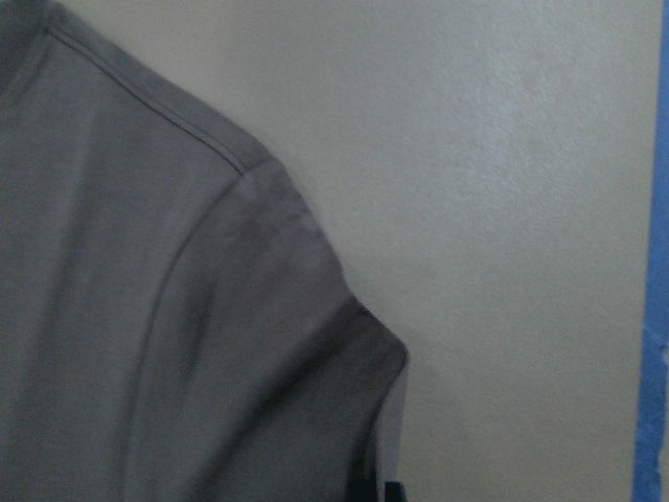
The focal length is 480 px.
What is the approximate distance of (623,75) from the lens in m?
0.199

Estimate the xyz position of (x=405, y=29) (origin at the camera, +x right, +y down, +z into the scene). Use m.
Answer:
(0.030, -0.097, 0.212)

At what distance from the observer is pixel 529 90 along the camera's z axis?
0.661 feet

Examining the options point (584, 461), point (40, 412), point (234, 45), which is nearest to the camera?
point (584, 461)

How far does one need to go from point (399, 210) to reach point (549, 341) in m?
0.076

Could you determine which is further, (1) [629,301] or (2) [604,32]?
(2) [604,32]

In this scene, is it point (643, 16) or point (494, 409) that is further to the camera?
point (643, 16)

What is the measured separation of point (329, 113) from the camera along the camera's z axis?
0.685ft

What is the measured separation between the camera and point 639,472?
17.1 centimetres

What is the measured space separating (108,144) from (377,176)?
0.398ft

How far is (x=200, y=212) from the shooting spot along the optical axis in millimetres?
206

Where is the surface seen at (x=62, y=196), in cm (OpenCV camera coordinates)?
(-12.1, -2.4, 21.4)

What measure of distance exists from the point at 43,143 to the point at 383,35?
16.1 centimetres

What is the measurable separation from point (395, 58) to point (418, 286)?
100 millimetres

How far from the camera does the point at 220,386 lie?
18.6 cm

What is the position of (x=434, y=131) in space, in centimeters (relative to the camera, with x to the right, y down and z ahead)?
(4.1, -5.0, 20.3)

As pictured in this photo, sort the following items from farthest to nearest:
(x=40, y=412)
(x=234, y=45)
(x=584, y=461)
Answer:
(x=234, y=45) → (x=40, y=412) → (x=584, y=461)

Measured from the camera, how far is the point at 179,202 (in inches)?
8.18

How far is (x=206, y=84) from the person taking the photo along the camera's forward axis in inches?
8.56

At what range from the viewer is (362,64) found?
0.694 feet

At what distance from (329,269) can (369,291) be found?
0.060 ft

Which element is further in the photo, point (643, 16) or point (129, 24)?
point (129, 24)

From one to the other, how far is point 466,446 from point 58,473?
15.9 cm
